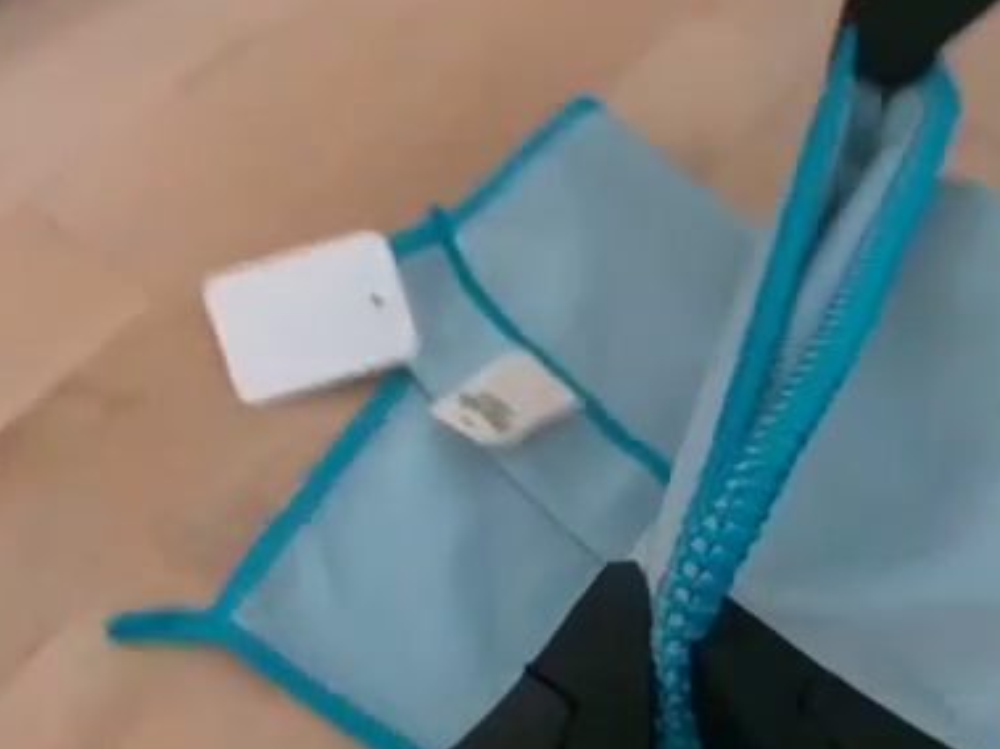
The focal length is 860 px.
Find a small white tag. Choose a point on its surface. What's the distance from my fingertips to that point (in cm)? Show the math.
Where the fingertips would meet: pixel (651, 608), depth ≈ 11.0 cm
Small white tag: pixel (515, 399), depth ≈ 24.0 cm
Forward = object depth - fingertip depth = 24.0 - 11.0 = 13.0 cm
Right of the fingertips ≈ -2.6 cm
Down from the fingertips ≈ -3.6 cm
Distance = √(forward² + right² + down²) = √(13.0² + (-2.6)² + (-3.6)²) = 13.7 cm
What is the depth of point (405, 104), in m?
0.27
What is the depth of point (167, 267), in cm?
23.5
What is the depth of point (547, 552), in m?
0.23
